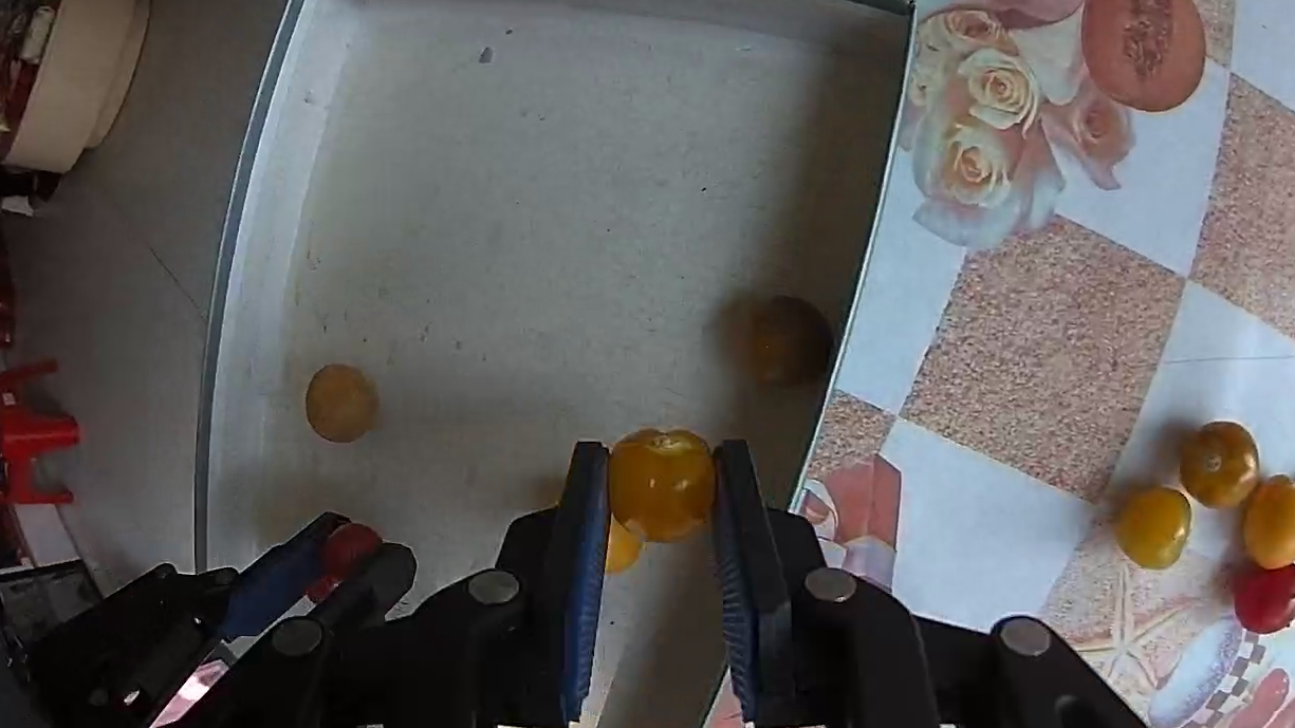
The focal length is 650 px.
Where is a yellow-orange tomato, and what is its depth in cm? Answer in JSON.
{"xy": [658, 472], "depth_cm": 11.5}
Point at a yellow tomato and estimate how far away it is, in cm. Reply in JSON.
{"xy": [1150, 529], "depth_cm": 11.8}
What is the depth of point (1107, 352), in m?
0.140
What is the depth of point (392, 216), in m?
0.211
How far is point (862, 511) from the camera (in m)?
0.162
